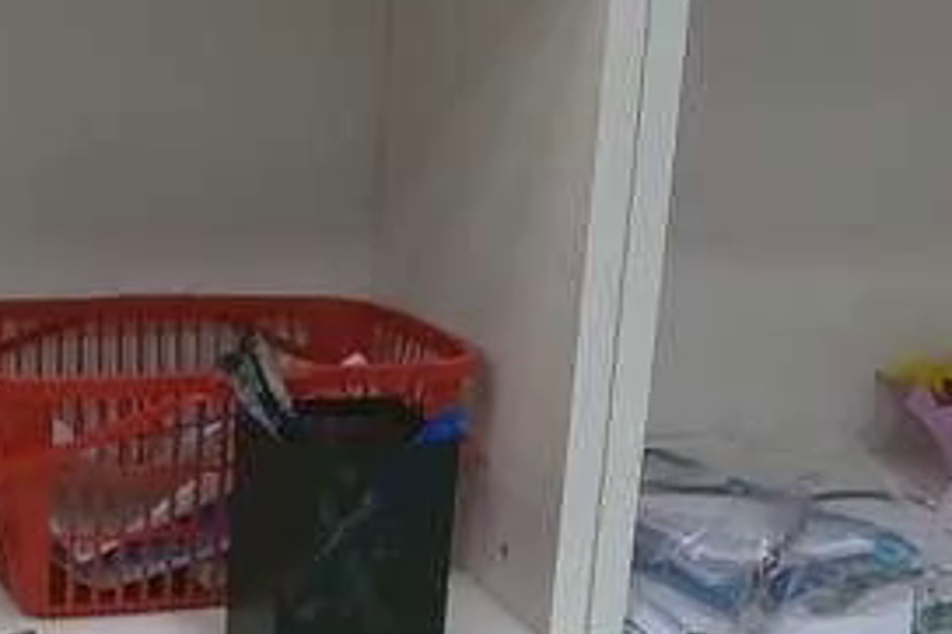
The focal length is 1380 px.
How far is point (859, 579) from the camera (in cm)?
65.5
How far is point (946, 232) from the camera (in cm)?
93.5
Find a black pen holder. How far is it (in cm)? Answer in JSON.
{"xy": [341, 513], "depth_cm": 53.0}
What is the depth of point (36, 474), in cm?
58.2
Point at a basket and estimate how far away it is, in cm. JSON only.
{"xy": [85, 415], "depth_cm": 58.0}
